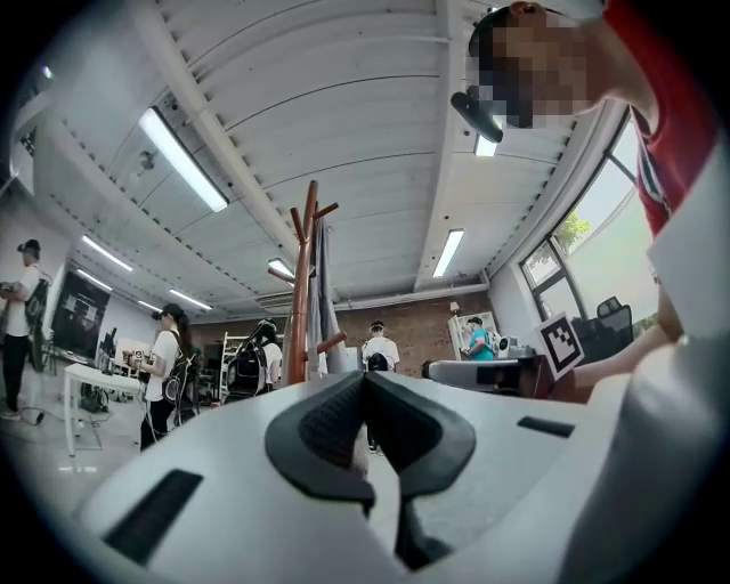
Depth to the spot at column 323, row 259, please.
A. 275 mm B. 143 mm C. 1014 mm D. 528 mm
D
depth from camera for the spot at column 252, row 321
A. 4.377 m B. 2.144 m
A
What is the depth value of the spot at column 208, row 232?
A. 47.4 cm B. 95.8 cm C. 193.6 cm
C
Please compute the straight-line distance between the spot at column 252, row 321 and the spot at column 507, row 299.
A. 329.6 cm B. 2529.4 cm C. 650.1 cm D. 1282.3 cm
C
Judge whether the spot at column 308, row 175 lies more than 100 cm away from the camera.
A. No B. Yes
B
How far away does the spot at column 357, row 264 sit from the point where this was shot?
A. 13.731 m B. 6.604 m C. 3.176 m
C
